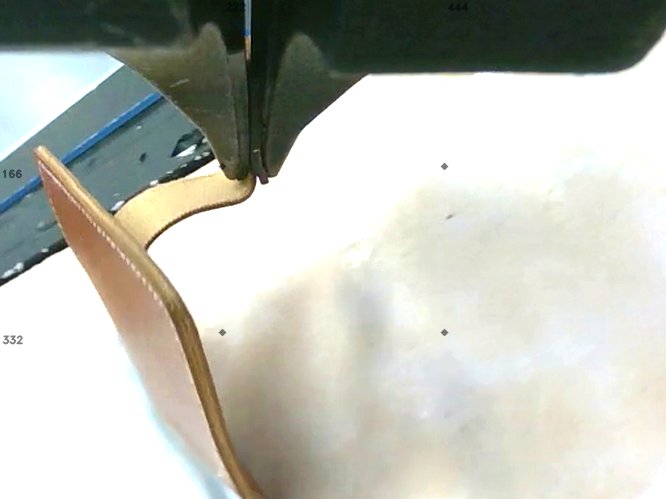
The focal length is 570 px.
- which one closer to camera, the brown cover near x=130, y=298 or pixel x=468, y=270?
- The brown cover near x=130, y=298 is nearer the lens.
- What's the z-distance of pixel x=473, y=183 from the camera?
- Estimated at 16.0 cm.
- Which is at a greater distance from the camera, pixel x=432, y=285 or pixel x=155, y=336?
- Pixel x=432, y=285.
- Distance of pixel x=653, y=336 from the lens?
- Roughly 12.0 cm from the viewpoint.
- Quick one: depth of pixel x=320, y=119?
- 21.0 cm, roughly.
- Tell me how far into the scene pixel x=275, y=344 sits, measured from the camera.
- It's about 16.7 cm away.
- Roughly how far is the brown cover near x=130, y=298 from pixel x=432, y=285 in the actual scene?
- Somewhere around 7.6 cm.
